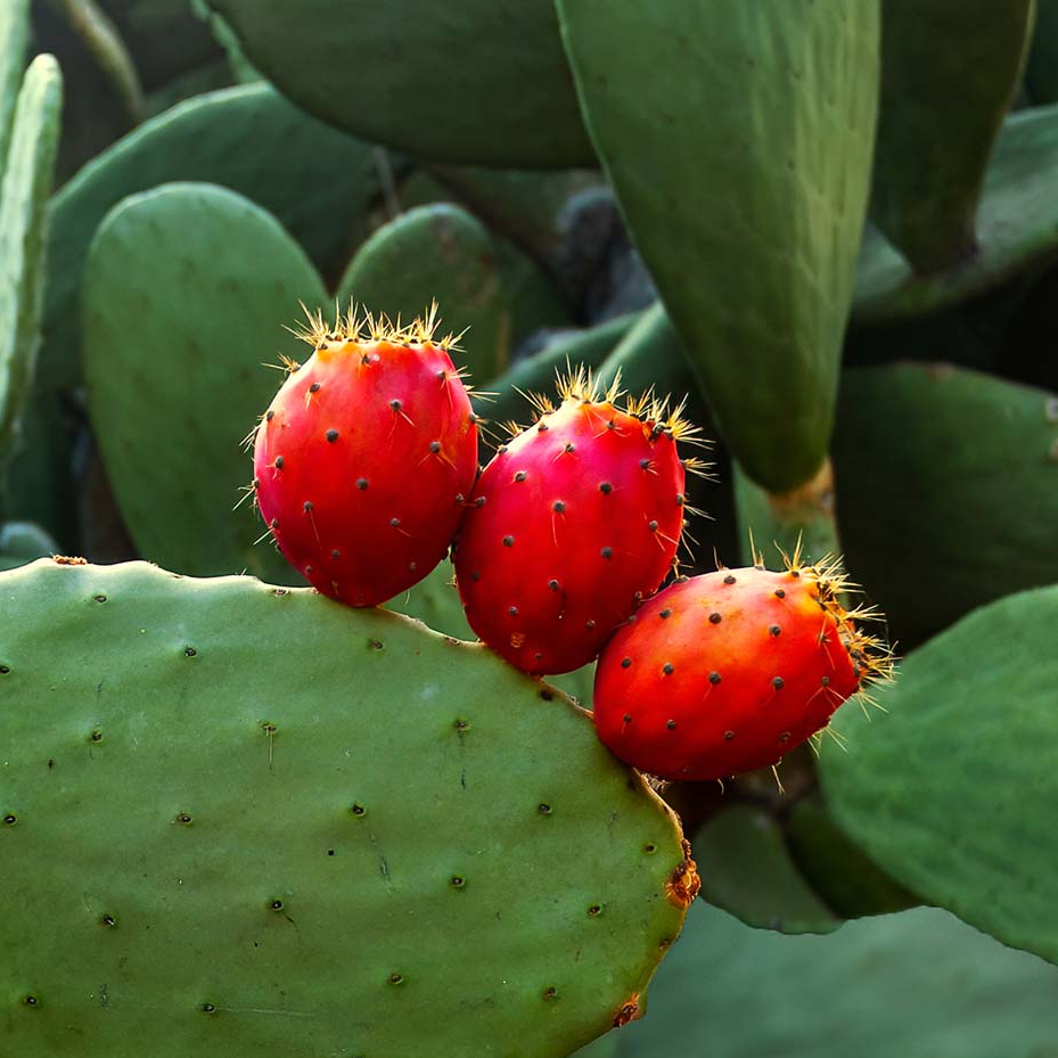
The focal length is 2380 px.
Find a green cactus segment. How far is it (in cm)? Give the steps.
Pixel: (189, 368)
Opposite edges: (189, 185), (189, 572)
Apparent size = 572 - 185 = 387 px
Real size ≈ 14.5 cm
Depth = focal length · real size / apparent size = 2380 · 14.5 / 387 = 89.2 cm
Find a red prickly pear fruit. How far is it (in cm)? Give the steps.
Pixel: (571, 526)
Opposite edges: (503, 656), (645, 395)
Apparent size = √((645 - 503)² + (656 - 395)²) = 297 px
Real size ≈ 7.7 cm
Depth = focal length · real size / apparent size = 2380 · 7.7 / 297 = 61.7 cm
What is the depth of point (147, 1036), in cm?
62.5
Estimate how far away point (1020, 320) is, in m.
1.000
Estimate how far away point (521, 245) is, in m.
1.116
